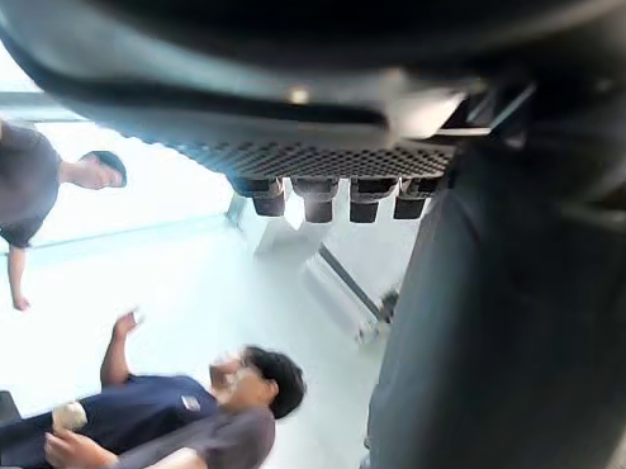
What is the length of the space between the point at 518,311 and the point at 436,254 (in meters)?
0.016

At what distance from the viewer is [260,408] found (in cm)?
104.3

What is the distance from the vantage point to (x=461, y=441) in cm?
5.8

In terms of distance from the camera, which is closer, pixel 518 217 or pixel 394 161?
pixel 518 217

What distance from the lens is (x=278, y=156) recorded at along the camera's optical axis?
0.071 meters

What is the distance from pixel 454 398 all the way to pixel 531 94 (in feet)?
0.150

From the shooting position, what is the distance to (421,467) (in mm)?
63

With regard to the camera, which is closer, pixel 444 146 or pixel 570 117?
pixel 570 117

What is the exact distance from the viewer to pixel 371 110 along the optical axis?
0.166 ft

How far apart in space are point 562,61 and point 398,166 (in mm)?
42

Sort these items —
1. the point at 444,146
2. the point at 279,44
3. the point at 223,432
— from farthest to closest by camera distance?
the point at 223,432
the point at 444,146
the point at 279,44

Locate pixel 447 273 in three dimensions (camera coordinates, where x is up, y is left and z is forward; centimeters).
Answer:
(-0.6, -2.2, 6.1)

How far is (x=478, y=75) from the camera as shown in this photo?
45mm

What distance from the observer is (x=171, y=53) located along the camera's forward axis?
4.6 centimetres

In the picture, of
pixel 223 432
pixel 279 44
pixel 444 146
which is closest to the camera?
pixel 279 44

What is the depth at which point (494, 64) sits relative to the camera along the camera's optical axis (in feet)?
0.144

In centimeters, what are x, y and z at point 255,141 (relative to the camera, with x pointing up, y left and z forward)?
(1.4, 0.9, 6.2)

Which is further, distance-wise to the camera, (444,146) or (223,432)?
(223,432)

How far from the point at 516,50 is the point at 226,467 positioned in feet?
3.335

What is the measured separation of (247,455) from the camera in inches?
35.17

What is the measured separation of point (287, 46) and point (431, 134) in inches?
1.13

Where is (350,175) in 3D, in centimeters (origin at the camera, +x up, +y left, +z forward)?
(1.5, -1.0, 9.9)
